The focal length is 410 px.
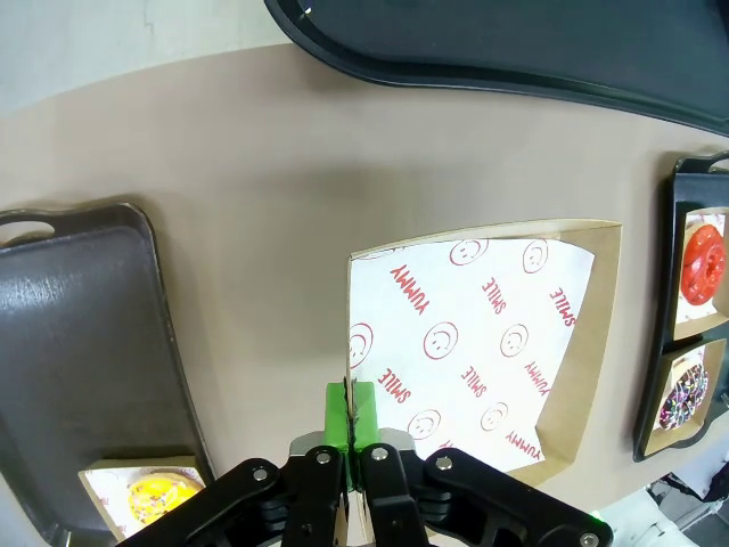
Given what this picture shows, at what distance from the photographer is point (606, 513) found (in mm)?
625

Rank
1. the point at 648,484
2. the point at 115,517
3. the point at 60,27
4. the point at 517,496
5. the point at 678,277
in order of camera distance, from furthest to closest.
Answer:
the point at 648,484 > the point at 678,277 > the point at 115,517 > the point at 60,27 > the point at 517,496

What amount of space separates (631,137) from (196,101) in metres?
0.40

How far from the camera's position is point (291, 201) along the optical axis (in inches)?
12.11

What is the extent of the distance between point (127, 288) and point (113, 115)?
0.14 m

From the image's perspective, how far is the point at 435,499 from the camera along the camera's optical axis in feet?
0.30

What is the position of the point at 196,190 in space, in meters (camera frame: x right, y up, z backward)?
(-0.128, 0.068, -0.294)

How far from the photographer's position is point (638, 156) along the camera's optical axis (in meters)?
0.34

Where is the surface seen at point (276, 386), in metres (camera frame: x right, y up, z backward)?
(-0.075, -0.093, -0.342)

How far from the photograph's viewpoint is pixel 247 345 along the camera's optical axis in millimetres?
329

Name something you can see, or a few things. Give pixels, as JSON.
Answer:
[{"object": "empty cardboard box", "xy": [574, 342]}]

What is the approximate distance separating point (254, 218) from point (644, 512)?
85.0 centimetres

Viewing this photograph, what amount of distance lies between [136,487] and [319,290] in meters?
0.26

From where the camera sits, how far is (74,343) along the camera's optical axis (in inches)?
11.83

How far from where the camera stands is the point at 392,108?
0.30 metres

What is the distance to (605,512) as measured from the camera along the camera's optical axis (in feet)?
2.06

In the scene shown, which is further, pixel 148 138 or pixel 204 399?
pixel 204 399

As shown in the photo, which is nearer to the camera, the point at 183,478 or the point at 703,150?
the point at 183,478
